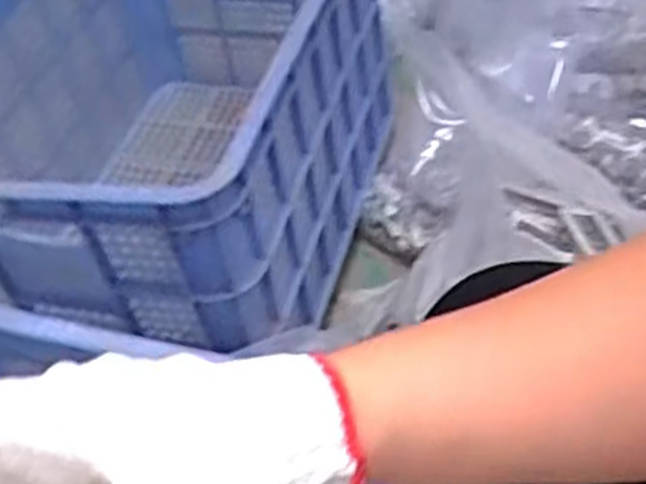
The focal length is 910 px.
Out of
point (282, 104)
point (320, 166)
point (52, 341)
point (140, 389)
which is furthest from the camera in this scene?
point (320, 166)

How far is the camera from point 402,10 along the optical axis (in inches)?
46.82

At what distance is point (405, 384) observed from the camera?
30.7 centimetres

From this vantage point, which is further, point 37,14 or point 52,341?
point 37,14

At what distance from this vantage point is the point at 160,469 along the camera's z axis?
0.924 feet

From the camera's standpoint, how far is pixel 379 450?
0.306 m

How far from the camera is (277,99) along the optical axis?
2.511 feet

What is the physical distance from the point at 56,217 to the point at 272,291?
0.608 ft

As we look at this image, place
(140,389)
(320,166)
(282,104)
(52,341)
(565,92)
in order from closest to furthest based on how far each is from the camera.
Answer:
(140,389)
(52,341)
(282,104)
(320,166)
(565,92)

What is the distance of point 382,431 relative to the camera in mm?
302

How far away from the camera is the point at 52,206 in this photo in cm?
70.0

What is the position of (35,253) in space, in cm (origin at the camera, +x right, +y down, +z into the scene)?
(-23.0, 1.1, 76.2)

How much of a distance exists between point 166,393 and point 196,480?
32mm

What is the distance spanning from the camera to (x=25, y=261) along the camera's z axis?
2.557 feet

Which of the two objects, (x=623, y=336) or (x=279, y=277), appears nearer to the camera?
(x=623, y=336)

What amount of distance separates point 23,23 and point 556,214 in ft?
1.808

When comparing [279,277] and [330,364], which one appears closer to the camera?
[330,364]

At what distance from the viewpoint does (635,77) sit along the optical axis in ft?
3.371

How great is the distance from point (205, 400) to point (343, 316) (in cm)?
69.3

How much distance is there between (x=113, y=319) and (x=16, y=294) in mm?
87

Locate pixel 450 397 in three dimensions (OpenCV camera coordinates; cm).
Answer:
(4.4, 5.3, 30.7)

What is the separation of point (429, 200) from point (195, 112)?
336mm

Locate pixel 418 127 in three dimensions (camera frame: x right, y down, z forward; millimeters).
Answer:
(105, -124, 1004)
